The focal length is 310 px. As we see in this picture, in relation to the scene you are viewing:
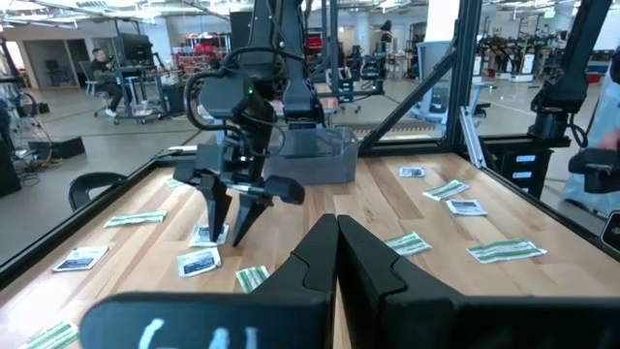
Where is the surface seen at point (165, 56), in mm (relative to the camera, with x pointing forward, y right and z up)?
(4319, -2040, 1682)

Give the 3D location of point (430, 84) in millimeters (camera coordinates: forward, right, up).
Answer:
(752, 285, 224)

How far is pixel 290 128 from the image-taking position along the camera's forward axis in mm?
744

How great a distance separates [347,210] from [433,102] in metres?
0.54

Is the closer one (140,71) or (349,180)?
(349,180)

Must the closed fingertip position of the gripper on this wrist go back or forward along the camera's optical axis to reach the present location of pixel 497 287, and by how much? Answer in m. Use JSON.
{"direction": "forward", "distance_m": 0.230}

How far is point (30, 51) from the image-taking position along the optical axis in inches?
164.54

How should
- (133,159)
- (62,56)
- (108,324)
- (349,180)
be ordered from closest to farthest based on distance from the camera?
(108,324) < (349,180) < (133,159) < (62,56)

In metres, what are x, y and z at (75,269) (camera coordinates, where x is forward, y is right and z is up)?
(0.403, -0.308, -0.119)

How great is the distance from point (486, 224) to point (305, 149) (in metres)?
0.41

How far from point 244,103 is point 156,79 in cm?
454.9

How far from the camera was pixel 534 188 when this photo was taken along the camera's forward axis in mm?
817

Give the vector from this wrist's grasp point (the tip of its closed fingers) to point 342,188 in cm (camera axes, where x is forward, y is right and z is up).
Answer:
(49.4, 4.8, -0.1)

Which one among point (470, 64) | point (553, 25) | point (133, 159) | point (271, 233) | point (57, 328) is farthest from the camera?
point (553, 25)

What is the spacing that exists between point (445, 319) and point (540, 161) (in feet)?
3.07

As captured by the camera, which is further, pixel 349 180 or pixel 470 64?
pixel 470 64

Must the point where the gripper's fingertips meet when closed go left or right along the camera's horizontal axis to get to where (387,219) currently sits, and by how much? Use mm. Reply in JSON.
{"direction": "right", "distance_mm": 106}

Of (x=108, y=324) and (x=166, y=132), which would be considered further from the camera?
(x=166, y=132)

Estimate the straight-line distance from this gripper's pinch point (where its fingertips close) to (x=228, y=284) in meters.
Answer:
0.30

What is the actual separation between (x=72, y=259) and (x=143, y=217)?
12.1 centimetres

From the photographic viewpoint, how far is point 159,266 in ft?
1.32

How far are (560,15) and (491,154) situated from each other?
446.9 cm

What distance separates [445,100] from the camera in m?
0.87

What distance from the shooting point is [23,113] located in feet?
11.90

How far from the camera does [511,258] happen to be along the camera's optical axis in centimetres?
38.5

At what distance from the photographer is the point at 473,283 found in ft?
1.14

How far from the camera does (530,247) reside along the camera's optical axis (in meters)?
0.40
